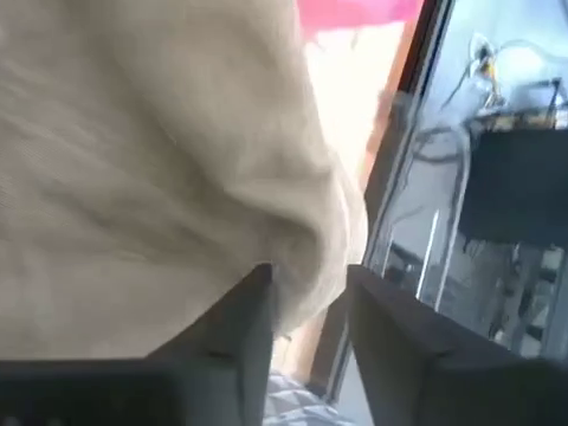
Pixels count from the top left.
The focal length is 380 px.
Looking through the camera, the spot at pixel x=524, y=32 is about 219 cm away.
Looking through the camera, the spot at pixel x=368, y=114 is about 31 cm away.
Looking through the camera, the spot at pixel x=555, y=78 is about 249 cm away.
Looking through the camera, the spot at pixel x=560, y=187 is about 170 cm away.
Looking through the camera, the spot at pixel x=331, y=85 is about 28 cm away.
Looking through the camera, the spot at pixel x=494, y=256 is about 231 cm away.
